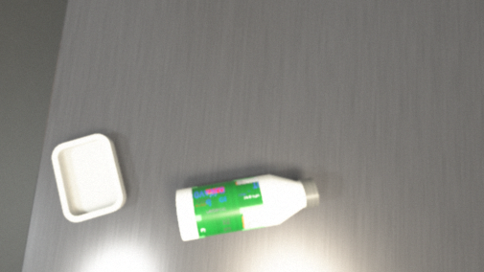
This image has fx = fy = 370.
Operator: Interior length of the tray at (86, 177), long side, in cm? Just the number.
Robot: 7.3
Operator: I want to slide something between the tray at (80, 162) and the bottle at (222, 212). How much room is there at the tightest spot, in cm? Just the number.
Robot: 5.8
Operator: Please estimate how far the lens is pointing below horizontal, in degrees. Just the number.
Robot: 82
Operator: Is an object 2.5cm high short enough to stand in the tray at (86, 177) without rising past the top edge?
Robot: No.
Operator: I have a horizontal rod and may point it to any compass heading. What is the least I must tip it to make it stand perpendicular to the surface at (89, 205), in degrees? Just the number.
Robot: 90
